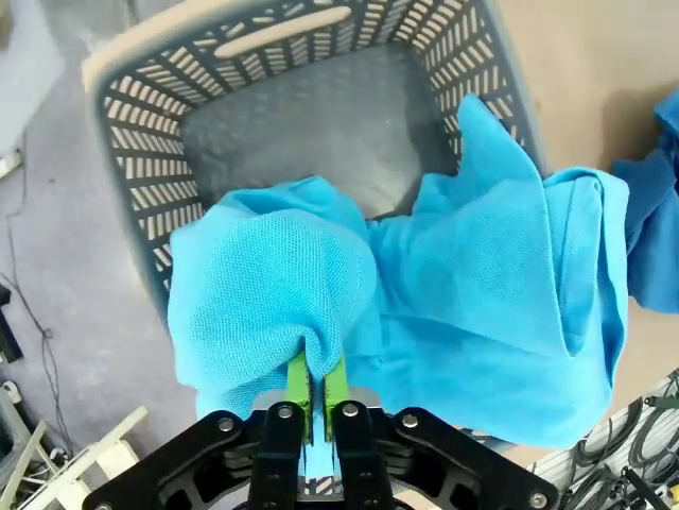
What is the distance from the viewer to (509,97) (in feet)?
0.61

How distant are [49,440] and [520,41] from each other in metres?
2.17

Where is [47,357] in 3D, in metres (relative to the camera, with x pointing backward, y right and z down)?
(-1.224, -1.214, 0.417)

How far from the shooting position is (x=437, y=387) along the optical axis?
259 mm

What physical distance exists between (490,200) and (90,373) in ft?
5.14

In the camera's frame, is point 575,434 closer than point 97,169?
Yes

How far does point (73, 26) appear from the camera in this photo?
95.6 centimetres

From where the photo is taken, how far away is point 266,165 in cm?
28.9

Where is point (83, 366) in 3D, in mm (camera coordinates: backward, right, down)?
(-1234, -1013, 430)

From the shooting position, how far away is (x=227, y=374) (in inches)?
5.00

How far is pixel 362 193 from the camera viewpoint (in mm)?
299

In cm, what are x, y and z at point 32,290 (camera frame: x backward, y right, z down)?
(-115.9, -120.7, 13.3)

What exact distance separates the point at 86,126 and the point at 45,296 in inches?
26.20

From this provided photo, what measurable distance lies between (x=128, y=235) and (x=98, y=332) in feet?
4.36

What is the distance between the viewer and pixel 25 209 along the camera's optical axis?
109.1cm

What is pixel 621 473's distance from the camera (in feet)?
2.02

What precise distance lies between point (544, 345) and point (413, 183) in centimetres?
16.6

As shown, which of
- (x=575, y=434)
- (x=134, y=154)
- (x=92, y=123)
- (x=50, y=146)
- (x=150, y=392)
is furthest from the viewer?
(x=150, y=392)

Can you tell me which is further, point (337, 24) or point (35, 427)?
point (35, 427)

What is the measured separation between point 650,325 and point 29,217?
1.73 m

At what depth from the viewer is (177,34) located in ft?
0.51

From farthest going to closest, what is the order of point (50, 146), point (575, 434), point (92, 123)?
point (50, 146), point (575, 434), point (92, 123)

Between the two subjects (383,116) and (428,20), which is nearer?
(428,20)
